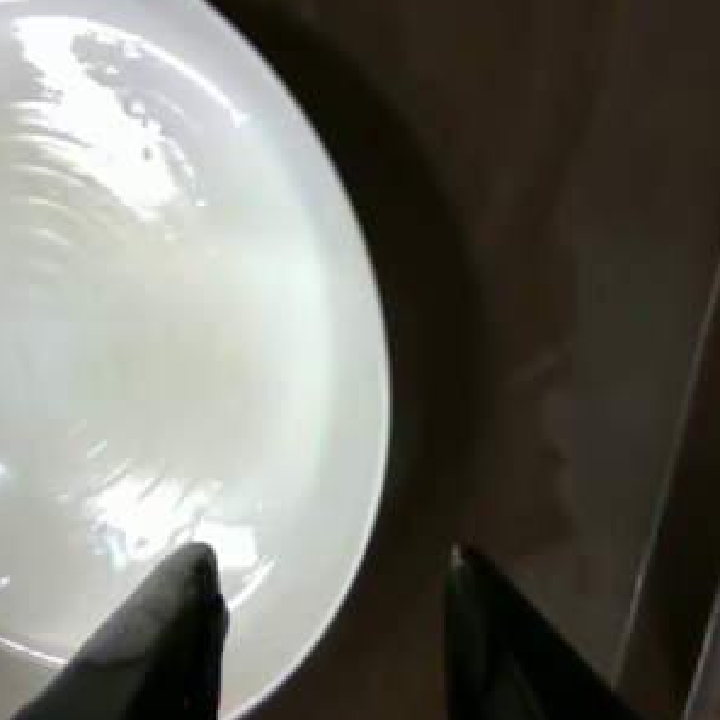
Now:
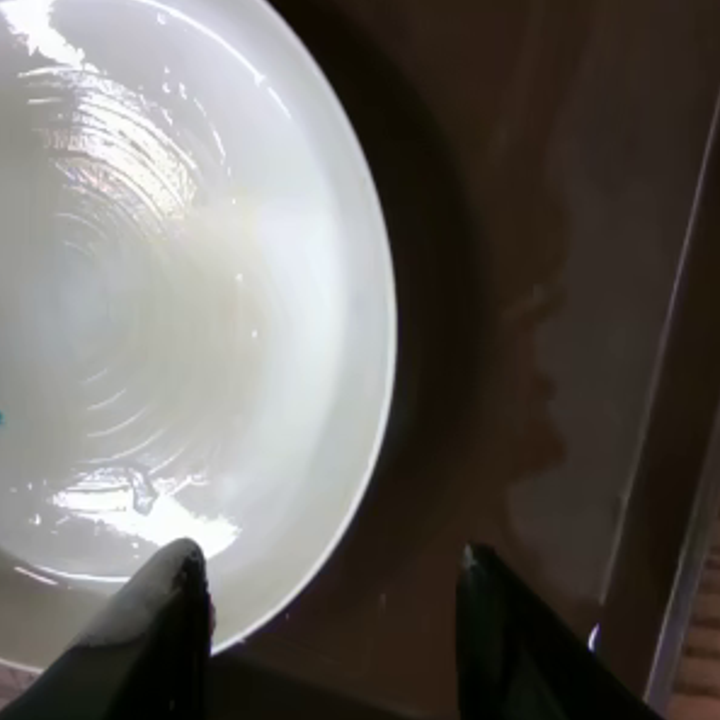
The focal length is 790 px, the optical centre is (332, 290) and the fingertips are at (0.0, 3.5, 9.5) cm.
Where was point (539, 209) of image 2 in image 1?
[547, 266]
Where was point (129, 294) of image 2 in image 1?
[104, 340]
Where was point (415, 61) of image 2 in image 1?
[409, 101]
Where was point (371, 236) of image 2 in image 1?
[362, 288]
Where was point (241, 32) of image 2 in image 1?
[216, 67]
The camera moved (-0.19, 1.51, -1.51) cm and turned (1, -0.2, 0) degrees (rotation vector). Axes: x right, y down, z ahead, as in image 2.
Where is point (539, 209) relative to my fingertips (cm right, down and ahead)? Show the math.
Match in image 1: (547, 266)
Lens distortion: small
Without the rotation = (547, 266) rotated by (-1, 0.2, 0) degrees = (550, 280)
Parallax in y = 280 - 209 = 71 px
Pixels from centre = 280 - 290 = -10 px
Depth = (focal length * move down - pixels from centre * move ahead) / parallax = (790 * 1.51 - (-10) * (-1.51)) / 71 = (1192.9 - 15.1) / 71 = 1177.8 / 71 = 16.6 cm
Right of the camera = (x - centre x) * depth / focal length = (539 - 332) * 16.6 / 790 = 4.3 cm
Down from the camera = (y - centre y) * depth / focal length = (209 - 290) * 16.6 / 790 = -1.7 cm
From the fingertips = (right, down, depth) - fingertips = (4.3, -1.7, 16.6) - (0.0, 3.5, 9.5) = (4.3, -5.2, 7.1) cm
Would closing now pinch that exact spot? no
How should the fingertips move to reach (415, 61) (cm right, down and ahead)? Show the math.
Match in image 1: (409, 101)
Lens distortion: small
Without the rotation = (409, 101) rotated by (-1, 0.2, 0) degrees = (411, 115)
Parallax in y = 115 - 61 = 54 px
Pixels from centre = 115 - 290 = -175 px
Depth = (focal length * move down - pixels from centre * move ahead) / parallax = (790 * 1.51 - (-175) * (-1.51)) / 54 = (1192.9 - 264.25) / 54 = 928.65 / 54 = 17.2 cm
Right of the camera = (x - centre x) * depth / focal length = (415 - 332) * 17.2 / 790 = 1.8 cm
Down from the camera = (y - centre y) * depth / focal length = (61 - 290) * 17.2 / 790 = -5.0 cm
From the fingertips = (right, down, depth) - fingertips = (1.8, -5.0, 17.2) - (0.0, 3.5, 9.5) = (1.8, -8.5, 7.7) cm
Would closing now pinch that exact spot? no
